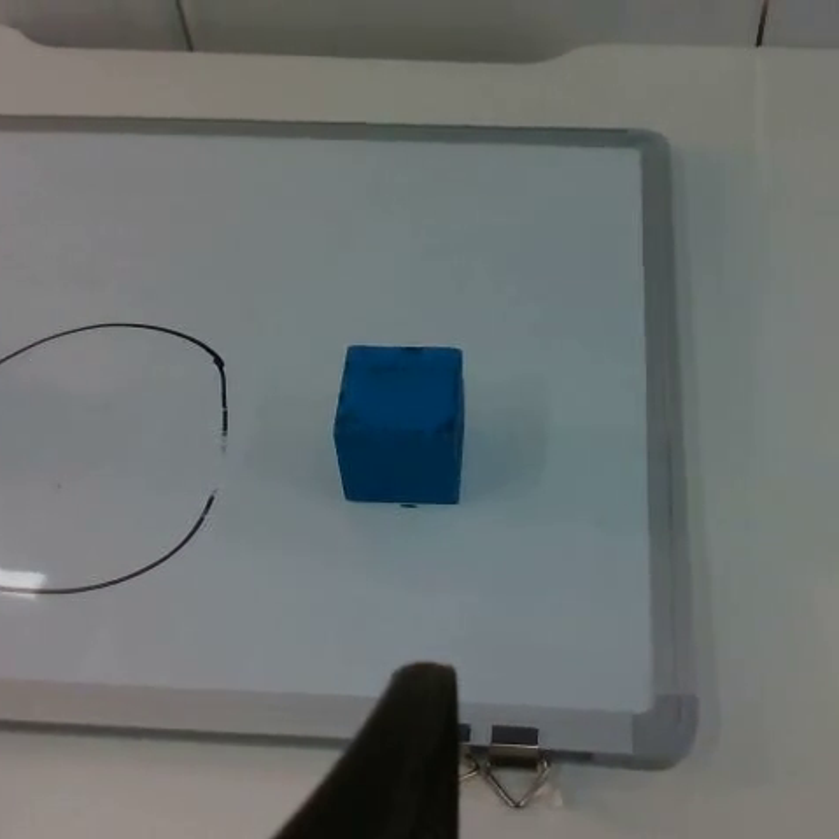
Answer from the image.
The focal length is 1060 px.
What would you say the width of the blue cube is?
5.2cm.
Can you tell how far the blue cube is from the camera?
42.6cm.
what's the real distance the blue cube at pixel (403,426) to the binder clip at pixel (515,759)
13.5cm.
